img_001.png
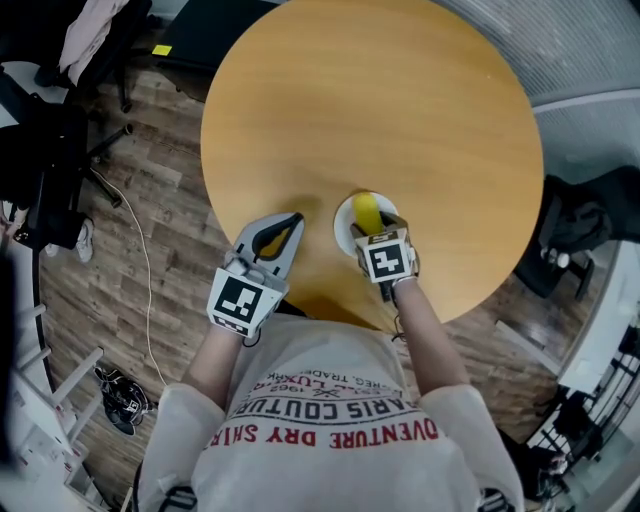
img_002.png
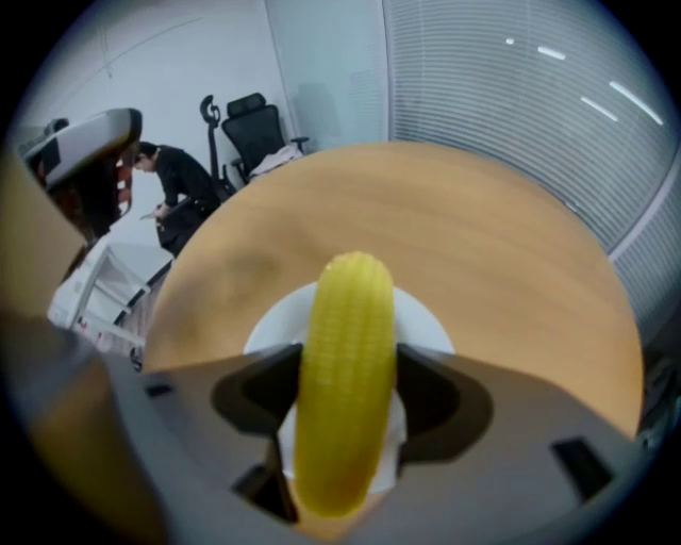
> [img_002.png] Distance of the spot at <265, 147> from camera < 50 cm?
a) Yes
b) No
b) No
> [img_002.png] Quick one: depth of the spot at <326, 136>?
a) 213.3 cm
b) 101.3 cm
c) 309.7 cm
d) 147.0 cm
b) 101.3 cm
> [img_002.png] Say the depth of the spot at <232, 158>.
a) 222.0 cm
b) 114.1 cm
b) 114.1 cm
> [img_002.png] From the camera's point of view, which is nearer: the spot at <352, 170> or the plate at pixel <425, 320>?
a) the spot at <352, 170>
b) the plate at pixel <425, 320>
b) the plate at pixel <425, 320>
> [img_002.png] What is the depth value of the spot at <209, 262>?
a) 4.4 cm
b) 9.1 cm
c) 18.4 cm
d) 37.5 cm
c) 18.4 cm
